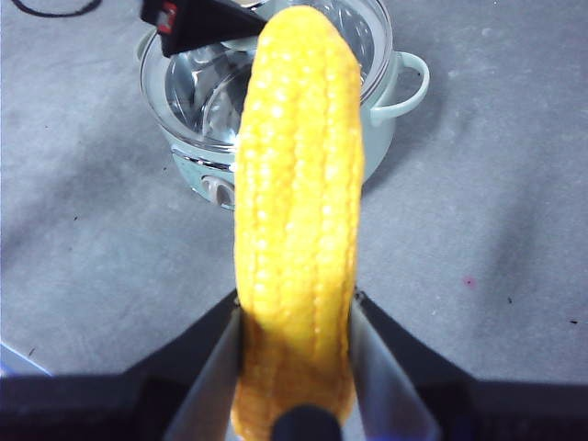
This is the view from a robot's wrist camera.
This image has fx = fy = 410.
The depth of the corn @ 299,221 is 0.119 metres.
Measured from the camera, the spot at 167,310 is 0.432 metres away.
In this image, the depth of the spot at 371,146 is roughly 0.399 metres.
Looking through the camera, the spot at 208,96 is about 0.459 metres away.
In the real scene, the spot at 208,96 and the corn @ 299,221 are separated by 0.380 metres, point to point.
The straight-line distance between the spot at 544,187 and the spot at 167,310 is 0.408 metres.
The 3D distance between the spot at 371,146 and the spot at 95,65 comes to 0.485 metres.
